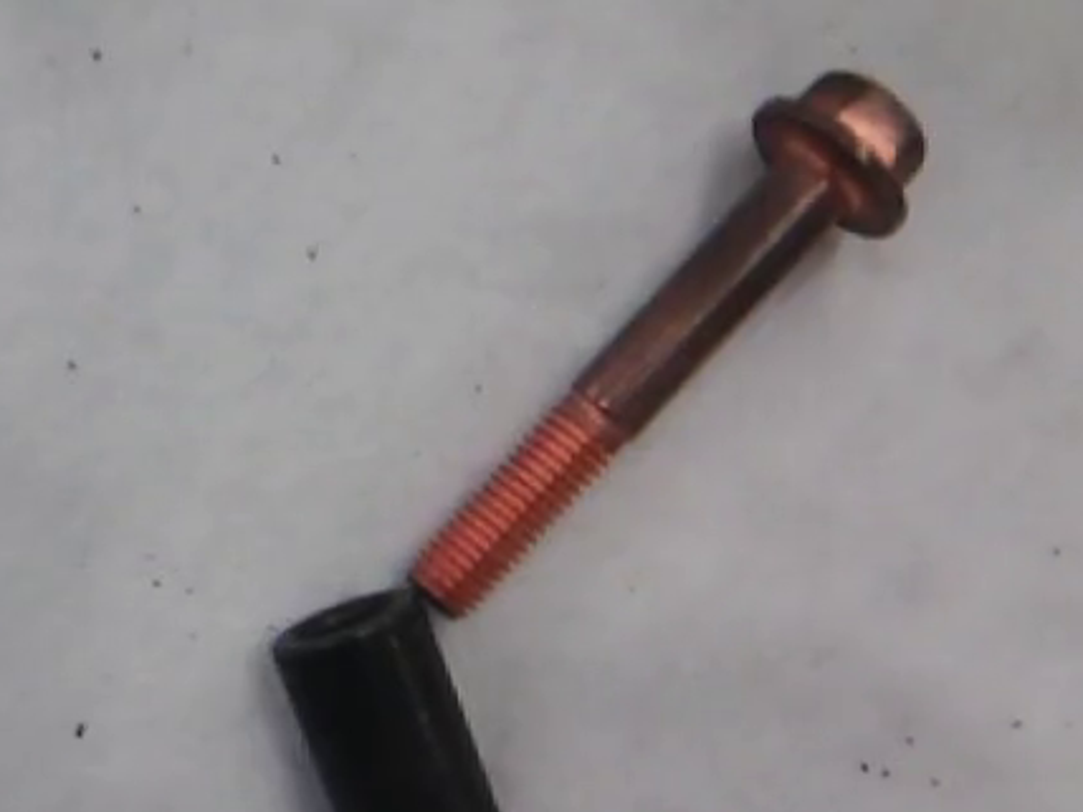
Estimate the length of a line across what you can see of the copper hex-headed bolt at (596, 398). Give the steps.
Actual size ≈ 7.8 cm
Edges: (414, 581), (898, 98)
Size in pixels = √((898 − 414)² + (581 − 98)²) = 684 px
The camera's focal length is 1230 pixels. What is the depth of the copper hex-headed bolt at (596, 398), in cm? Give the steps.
Distance = focal length × actual size ÷ size in pixels = 1230 × 7.8 ÷ 684 = 14.0 cm
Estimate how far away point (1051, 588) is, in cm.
17.2
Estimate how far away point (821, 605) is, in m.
0.17
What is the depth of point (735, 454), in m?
0.16
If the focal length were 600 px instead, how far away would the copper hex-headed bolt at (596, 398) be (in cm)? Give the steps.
Distance = focal length × actual size ÷ size in pixels = 600 × 7.8 ÷ 684 = 6.8 cm
